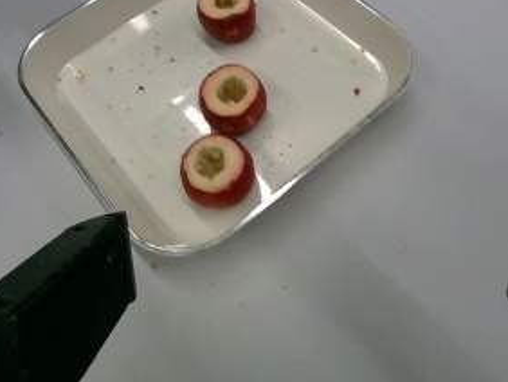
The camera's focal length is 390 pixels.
If the robot picked up the cored fruit at (233, 92), would it need to carry it left or right to reach the tray at (116, 63)?
=> left
Is the cored fruit at (233, 92) too broad to fit between fingers with a 0.01 m opening?
=> yep
